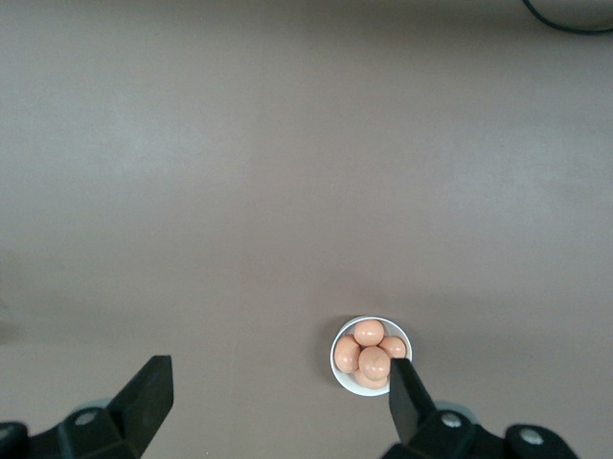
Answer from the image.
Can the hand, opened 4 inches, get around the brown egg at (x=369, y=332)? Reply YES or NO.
YES
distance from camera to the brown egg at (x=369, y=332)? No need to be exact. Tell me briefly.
The distance from the camera to the brown egg at (x=369, y=332) is 21 inches.
